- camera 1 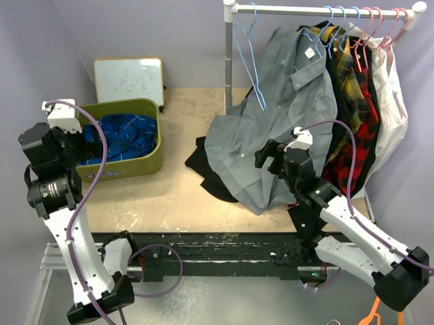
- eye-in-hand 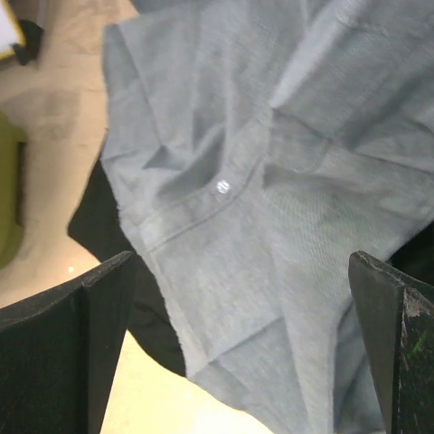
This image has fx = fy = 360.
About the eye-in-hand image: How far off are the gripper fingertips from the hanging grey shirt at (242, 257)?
15.3 centimetres
